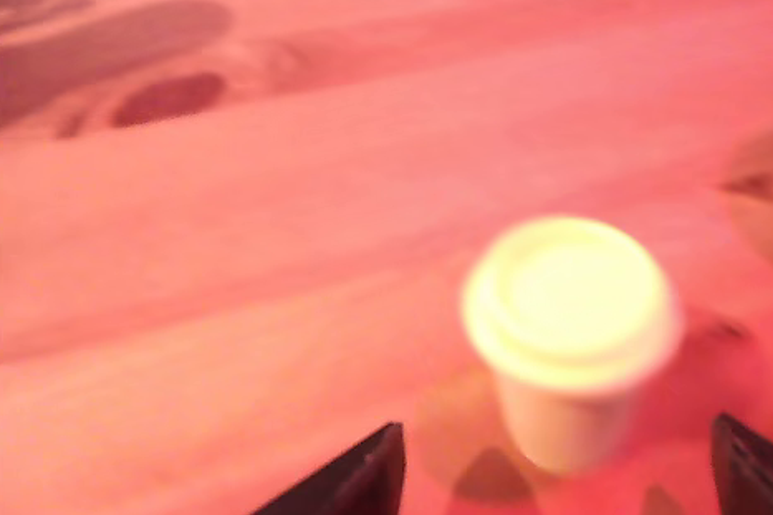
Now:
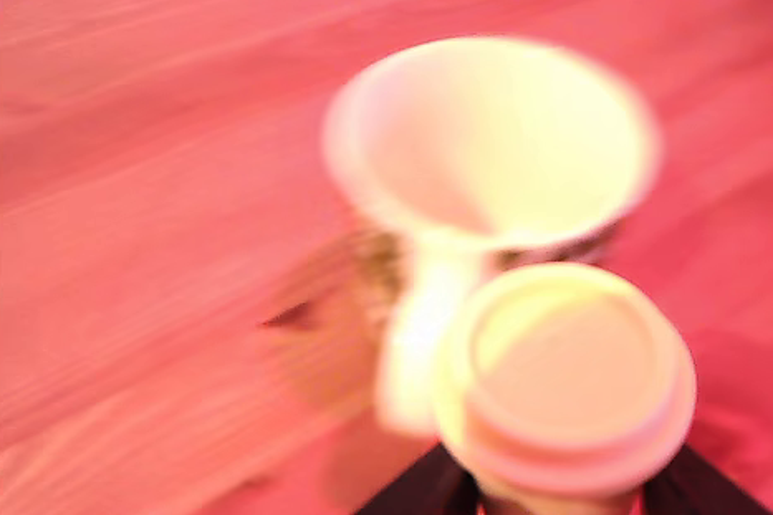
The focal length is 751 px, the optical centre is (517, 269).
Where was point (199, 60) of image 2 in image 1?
out of view
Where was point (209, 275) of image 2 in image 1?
[656, 138]
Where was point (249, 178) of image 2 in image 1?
[690, 63]
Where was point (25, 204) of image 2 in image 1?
[477, 62]
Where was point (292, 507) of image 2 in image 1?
[771, 365]
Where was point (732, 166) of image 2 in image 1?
out of view
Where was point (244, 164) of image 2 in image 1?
[684, 52]
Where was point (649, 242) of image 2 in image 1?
out of view
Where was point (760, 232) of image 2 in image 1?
out of view
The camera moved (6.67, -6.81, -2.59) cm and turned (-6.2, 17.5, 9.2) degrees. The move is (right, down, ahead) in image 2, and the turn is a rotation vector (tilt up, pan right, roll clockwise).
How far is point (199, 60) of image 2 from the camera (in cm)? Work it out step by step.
Same point in image 1: out of view, so can't triangulate
Estimated depth ≈ 32.4 cm
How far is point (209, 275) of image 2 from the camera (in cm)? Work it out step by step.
Same point in image 1: (656, 138)
Lens distortion: small
Without the rotation = (656, 138) rotated by (6.2, -17.5, -9.2) degrees = (396, 50)
Parallax in y = 50 - 275 = -225 px
Pixels from centre = 50 - 269 = -219 px
Depth = (focal length · move down - pixels from centre · move ahead) / parallax = (751 · (-6.81) - (-219) · (-2.59)) / (-225) = (-5114.31 - 567.21) / (-225) = -5681.52 / (-225) = 25.3 cm
